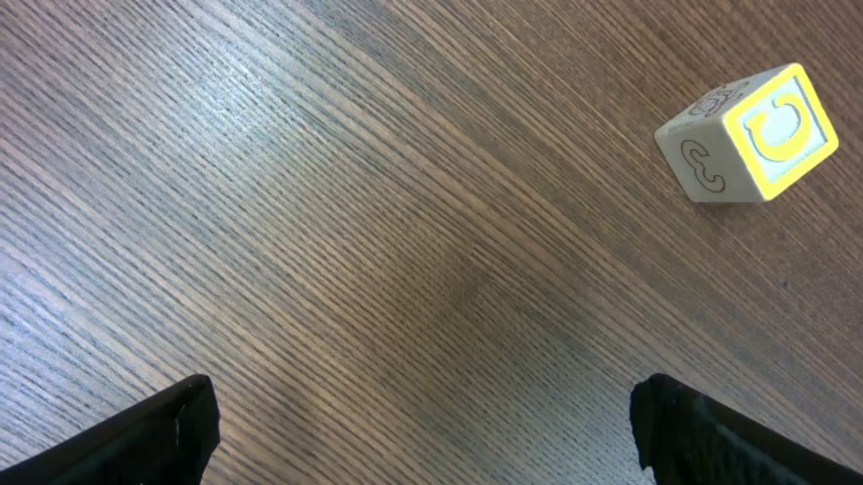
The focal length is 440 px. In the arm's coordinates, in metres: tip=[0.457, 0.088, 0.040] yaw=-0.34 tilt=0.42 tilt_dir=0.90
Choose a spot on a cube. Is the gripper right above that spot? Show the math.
Cube: pixel (750, 136)
Spot straight below the gripper: (408, 335)
Gap right in the image ≈ 0.095 m
Gap up in the image ≈ 0.064 m
Image right, in the arm's axes = (cos(yaw), sin(yaw)) = (cos(-0.34), sin(-0.34)) = (0.943, -0.333)
Image up, in the arm's axes = (-sin(yaw), cos(yaw)) = (0.333, 0.943)
Move = gap right × image right + gap up × image up = 0.095 × (0.943, -0.333) + 0.064 × (0.333, 0.943) = (0.111, 0.029) m
Goal = tip + move = (0.457, 0.088) + (0.111, 0.029) = (0.568, 0.117) m
Length of the move = √(0.111² + 0.029²) = 0.115 m
Lined up (within 0.02 m)? 0.115 ≥ 0.02, so no
